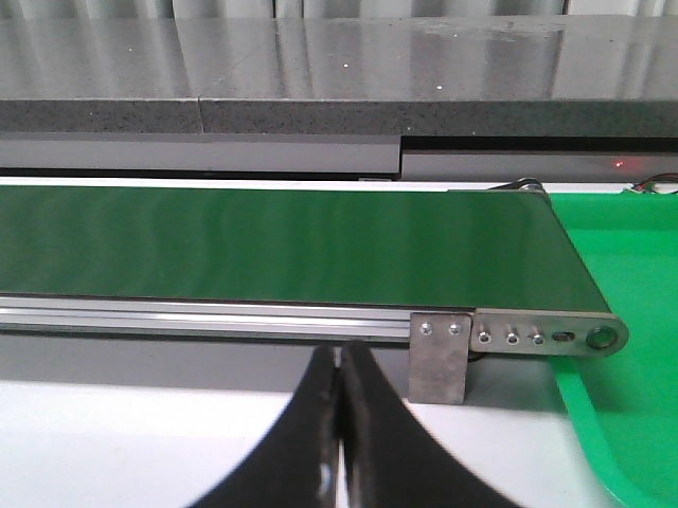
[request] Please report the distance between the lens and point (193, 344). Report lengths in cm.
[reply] Somewhere near 37.5 cm.
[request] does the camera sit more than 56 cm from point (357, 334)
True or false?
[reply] false
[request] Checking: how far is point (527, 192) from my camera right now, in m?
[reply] Estimated at 0.412 m.
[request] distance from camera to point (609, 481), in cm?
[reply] 23.9 cm from the camera.
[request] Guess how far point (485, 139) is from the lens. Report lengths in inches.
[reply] Its depth is about 23.1 in.
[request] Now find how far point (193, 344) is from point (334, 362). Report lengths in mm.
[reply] ~295 mm
